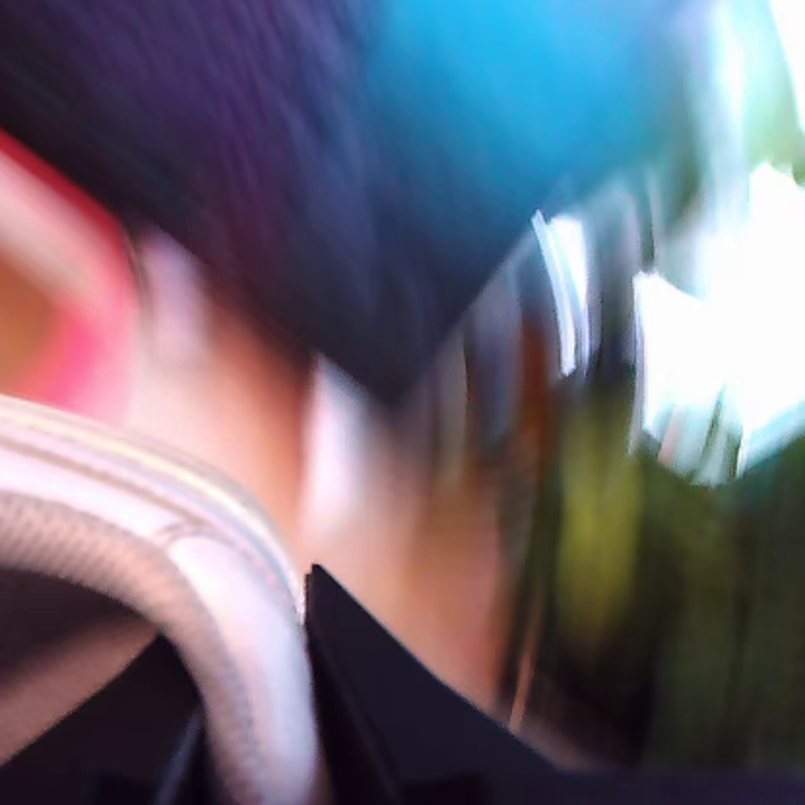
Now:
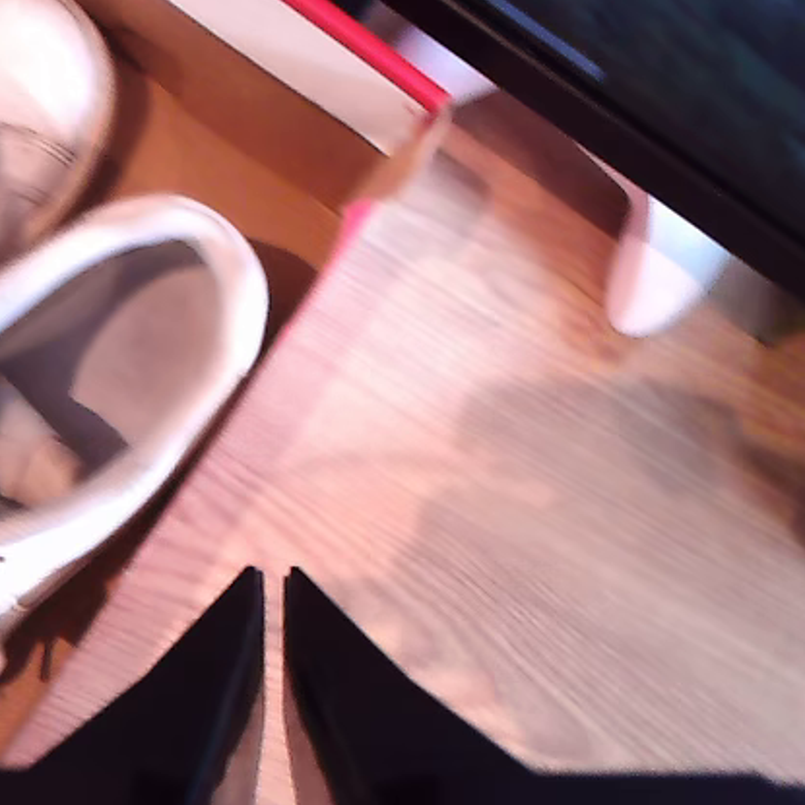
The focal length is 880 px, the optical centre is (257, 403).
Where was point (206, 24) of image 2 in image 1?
[9, 244]
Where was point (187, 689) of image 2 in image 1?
on the gripper
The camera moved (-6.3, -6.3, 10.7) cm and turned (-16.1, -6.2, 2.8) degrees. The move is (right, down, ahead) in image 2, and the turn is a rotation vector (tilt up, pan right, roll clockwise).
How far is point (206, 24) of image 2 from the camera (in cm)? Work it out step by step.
Match in image 1: (9, 244)
Lens distortion: small
Without the rotation = (9, 244) rotated by (16.1, 6.2, -2.8) degrees = (77, -13)
Disparity in x = 77 - 206 = -129 px
Pixels from centre = 77 - 257 = -180 px
Depth = (focal length × move right - pixels from centre × move ahead) / disparity = (880 × (-6.3) - (-180) × 10.7) / (-129) = (-5544 - (-1926)) / (-129) = -3618 / (-129) = 28.0 cm
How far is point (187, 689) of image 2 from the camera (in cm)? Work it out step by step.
Match in image 1: it moves with the camera, so can't triangulate
Depth by eye ≈ 9.2 cm
